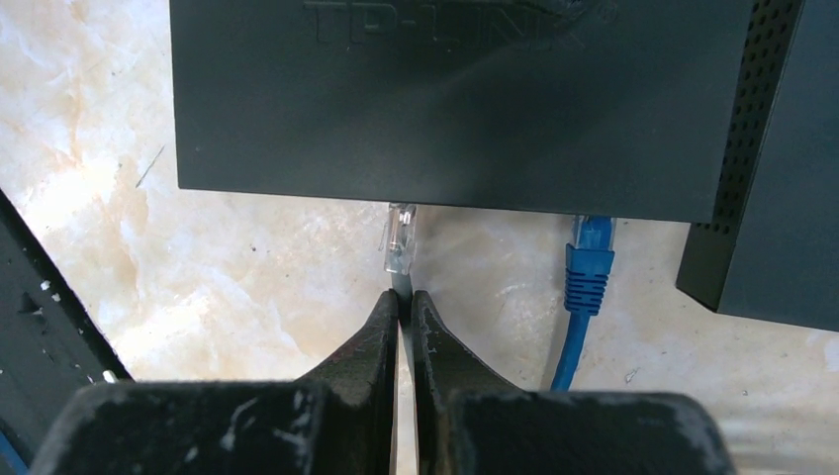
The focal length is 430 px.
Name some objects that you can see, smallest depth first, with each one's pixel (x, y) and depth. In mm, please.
black plastic part: [592, 107], 116 mm
black plastic part: [769, 250], 118 mm
blue ethernet cable: [590, 256], 133 mm
black plastic part: [50, 348], 175 mm

